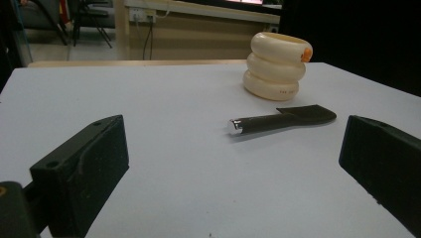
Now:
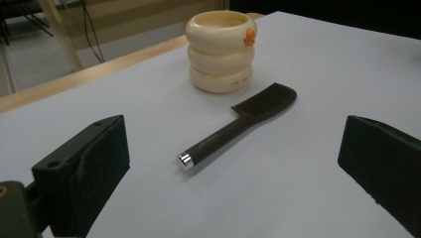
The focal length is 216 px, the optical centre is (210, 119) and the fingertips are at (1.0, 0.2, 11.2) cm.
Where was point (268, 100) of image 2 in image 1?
[310, 112]
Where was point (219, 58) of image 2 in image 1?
[275, 66]
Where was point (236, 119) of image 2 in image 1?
[282, 114]
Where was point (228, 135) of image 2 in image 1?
[274, 122]
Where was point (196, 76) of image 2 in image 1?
[248, 81]
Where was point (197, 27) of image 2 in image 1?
[262, 38]
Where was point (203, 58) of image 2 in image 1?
[261, 63]
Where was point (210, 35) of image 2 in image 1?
[274, 44]
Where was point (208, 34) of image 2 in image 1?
[271, 43]
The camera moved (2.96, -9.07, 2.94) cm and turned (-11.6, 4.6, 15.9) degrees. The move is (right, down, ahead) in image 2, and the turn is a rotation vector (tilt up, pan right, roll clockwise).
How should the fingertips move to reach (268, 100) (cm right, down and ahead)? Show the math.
In image 1: (310, 112)
Lens distortion: small
Without the rotation = (310, 112) rotated by (11.6, -4.6, -15.9) degrees = (282, 43)
Parallax in y = 43 - 100 = -57 px
Pixels from centre = 43 - 119 = -76 px
Depth = (focal length × move down - pixels from centre × move ahead) / parallax = (216 × (-9.07) - (-76) × 2.94) / (-57) = (-1959.12 - (-223.44)) / (-57) = -1735.68 / (-57) = 30.5 cm
Right of the camera = (x - centre x) × depth / focal length = (268 - 210) × 30.5 / 216 = 8.2 cm
Down from the camera = (y - centre y) × depth / focal length = (100 - 119) × 30.5 / 216 = -2.7 cm
From the fingertips = (right, down, depth) - fingertips = (8.2, -2.7, 30.5) - (1.0, 0.2, 11.2) = (7.2, -2.9, 19.3) cm
Between the fingers? no
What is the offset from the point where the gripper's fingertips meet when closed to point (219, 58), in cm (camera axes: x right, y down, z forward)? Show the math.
In image 1: (275, 66)
Lens distortion: small
Without the rotation = (275, 66) rotated by (11.6, -4.6, -15.9) degrees = (237, 4)
Parallax in y = 4 - 58 = -54 px
Pixels from centre = 4 - 119 = -115 px
Depth = (focal length × move down - pixels from centre × move ahead) / parallax = (216 × (-9.07) - (-115) × 2.94) / (-54) = (-1959.12 - (-338.1)) / (-54) = -1621.02 / (-54) = 30.0 cm
Right of the camera = (x - centre x) × depth / focal length = (219 - 210) × 30.0 / 216 = 1.2 cm
Down from the camera = (y - centre y) × depth / focal length = (58 - 119) × 30.0 / 216 = -8.5 cm
From the fingertips = (right, down, depth) - fingertips = (1.2, -8.5, 30.0) - (1.0, 0.2, 11.2) = (0.2, -8.7, 18.8) cm
Between the fingers? no
